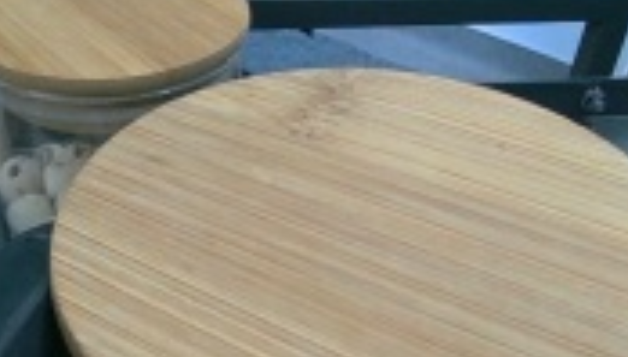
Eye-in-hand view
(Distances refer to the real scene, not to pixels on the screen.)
From the point at (149,225) to the point at (27,117) it is 110 mm.
The distance from the camera to the point at (12,286) is 76 mm.
Of the point at (16,48) and the point at (611,283), the one nearer the lens is the point at (611,283).
